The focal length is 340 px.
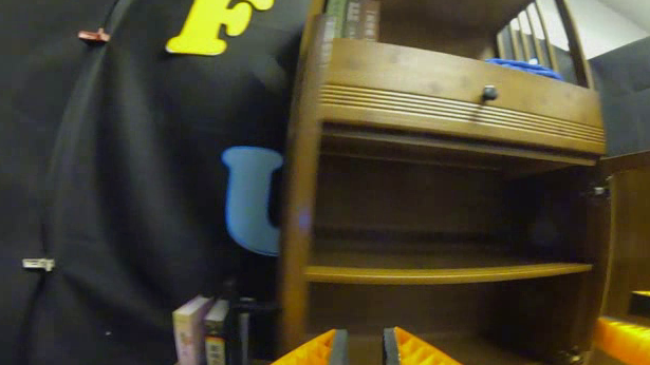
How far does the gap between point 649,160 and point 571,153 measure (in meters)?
0.151

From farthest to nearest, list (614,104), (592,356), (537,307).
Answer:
1. (614,104)
2. (537,307)
3. (592,356)

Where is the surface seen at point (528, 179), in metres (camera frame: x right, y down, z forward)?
(0.492, -0.003, 0.713)

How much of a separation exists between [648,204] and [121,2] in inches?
57.58

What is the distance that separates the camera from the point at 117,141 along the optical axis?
0.799 metres

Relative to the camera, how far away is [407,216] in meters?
0.773

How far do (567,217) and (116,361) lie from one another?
4.086 ft

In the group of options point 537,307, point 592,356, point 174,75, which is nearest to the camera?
point 592,356

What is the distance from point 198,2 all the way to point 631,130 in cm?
166.4

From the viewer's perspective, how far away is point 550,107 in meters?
0.470

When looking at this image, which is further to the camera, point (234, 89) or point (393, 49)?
point (234, 89)

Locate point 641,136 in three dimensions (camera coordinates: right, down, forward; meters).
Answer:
(1.203, -0.189, 0.863)

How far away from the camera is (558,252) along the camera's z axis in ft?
1.867

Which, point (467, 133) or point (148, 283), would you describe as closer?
point (467, 133)

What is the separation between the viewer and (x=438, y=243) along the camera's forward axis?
0.766 metres

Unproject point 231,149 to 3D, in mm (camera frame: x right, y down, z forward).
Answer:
(-246, -97, 863)

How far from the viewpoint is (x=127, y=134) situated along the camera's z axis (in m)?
0.805

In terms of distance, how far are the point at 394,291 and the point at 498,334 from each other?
329mm

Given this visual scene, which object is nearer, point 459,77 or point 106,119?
point 459,77

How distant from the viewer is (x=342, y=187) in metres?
0.773

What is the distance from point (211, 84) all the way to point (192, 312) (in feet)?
2.172

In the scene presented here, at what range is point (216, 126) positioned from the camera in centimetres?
86.0

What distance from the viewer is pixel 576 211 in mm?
531
